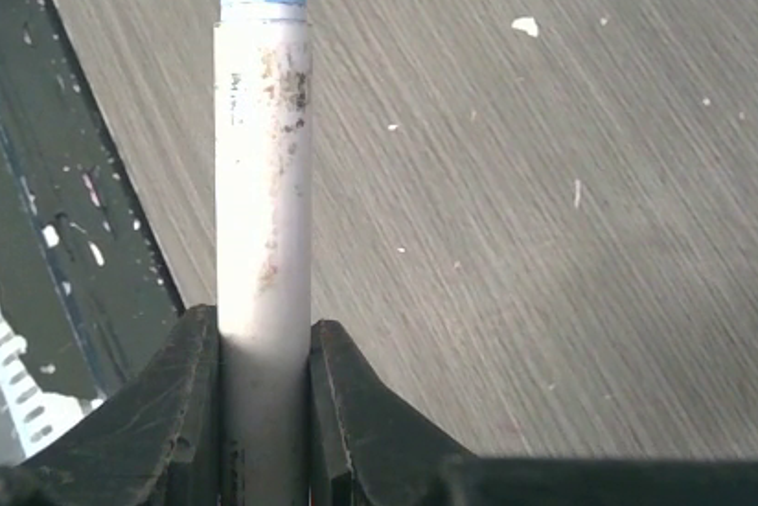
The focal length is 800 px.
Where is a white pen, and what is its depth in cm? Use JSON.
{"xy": [262, 28], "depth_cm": 11.2}
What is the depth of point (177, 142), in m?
0.377
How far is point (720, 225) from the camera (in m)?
0.261
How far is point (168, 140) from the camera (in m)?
0.380
